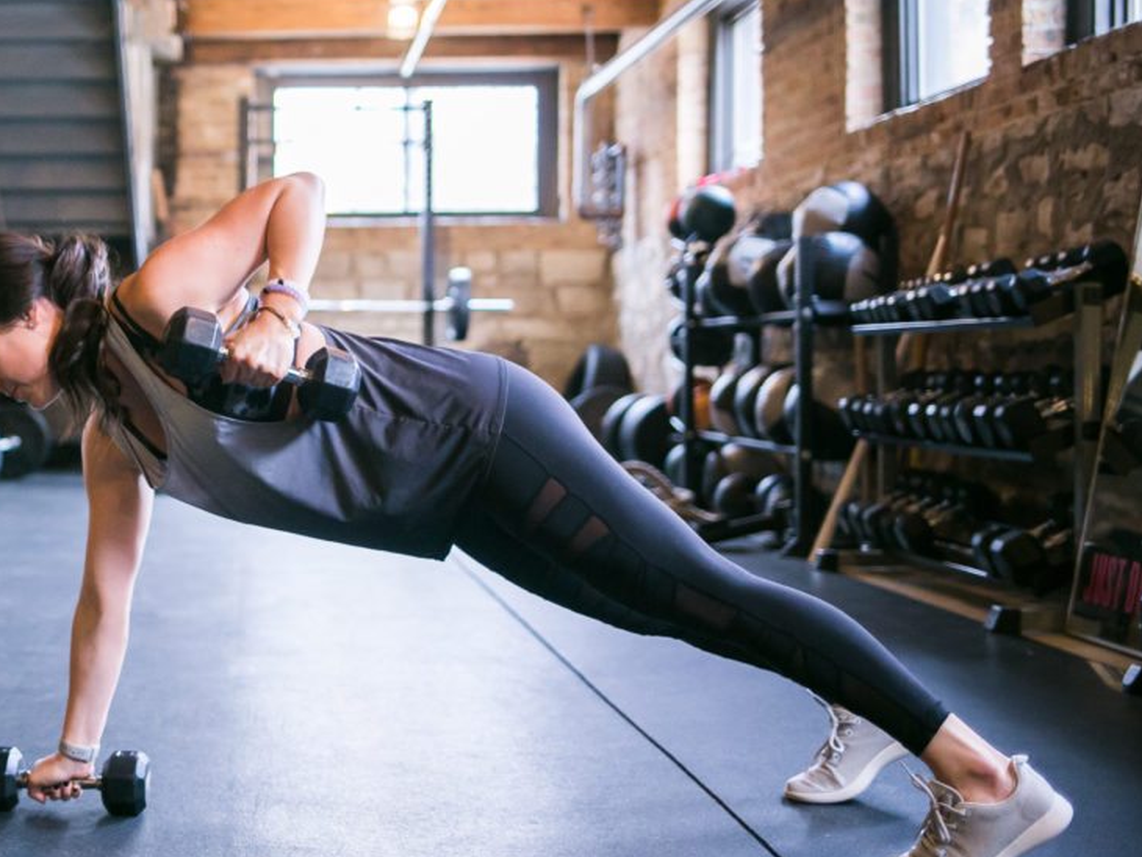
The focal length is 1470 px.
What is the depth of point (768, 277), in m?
5.332
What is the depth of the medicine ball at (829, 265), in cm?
494.5
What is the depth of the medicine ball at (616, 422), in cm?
728.1
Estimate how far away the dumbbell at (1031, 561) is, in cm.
366.8
